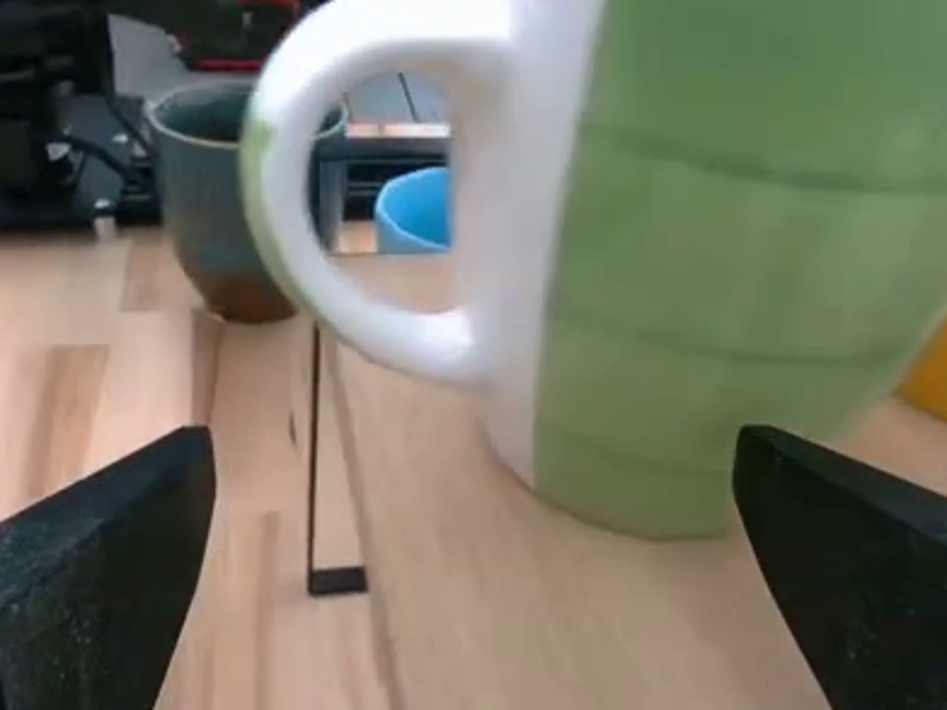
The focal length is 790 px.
1. how do i move the hand so it points straight at the green mug near (781,197), left/right and up/down
In cm, please.
3.4 cm right; 3.7 cm up.
